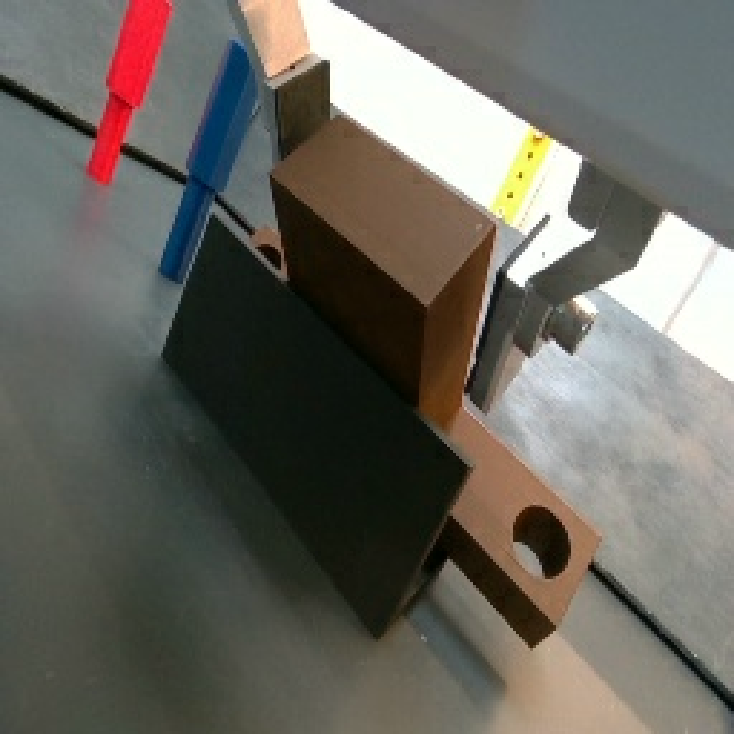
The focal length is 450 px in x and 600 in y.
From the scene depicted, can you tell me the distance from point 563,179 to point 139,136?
458 millimetres

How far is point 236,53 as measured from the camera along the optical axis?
22.3 centimetres

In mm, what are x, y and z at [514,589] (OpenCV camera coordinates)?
(52, 55, 149)

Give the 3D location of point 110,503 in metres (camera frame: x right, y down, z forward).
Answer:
(-0.062, 0.025, 0.112)

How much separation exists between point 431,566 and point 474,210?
9.8cm

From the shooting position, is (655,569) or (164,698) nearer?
(164,698)

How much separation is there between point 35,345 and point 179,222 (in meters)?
0.12

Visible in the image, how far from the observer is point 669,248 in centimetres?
48.2

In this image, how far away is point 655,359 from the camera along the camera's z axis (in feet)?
1.27

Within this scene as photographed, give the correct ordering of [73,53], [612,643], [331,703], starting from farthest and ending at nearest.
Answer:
[73,53] > [612,643] > [331,703]

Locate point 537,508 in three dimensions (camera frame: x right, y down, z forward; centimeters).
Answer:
(6.4, 3.7, 16.0)

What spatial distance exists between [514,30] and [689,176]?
39 millimetres

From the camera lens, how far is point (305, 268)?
5.68 inches

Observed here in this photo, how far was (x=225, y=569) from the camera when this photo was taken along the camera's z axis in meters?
0.12

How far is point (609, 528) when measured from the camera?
0.32 metres

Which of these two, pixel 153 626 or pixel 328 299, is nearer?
pixel 153 626

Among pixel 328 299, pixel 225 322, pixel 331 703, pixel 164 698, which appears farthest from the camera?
pixel 225 322

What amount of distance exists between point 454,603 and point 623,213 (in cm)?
11.9

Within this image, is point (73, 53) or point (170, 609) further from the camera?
point (73, 53)

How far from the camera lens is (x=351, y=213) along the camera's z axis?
0.404 feet

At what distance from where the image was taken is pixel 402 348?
0.12 meters

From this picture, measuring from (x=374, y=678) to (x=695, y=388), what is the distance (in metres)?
0.38

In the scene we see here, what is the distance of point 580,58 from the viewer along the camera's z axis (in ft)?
0.27
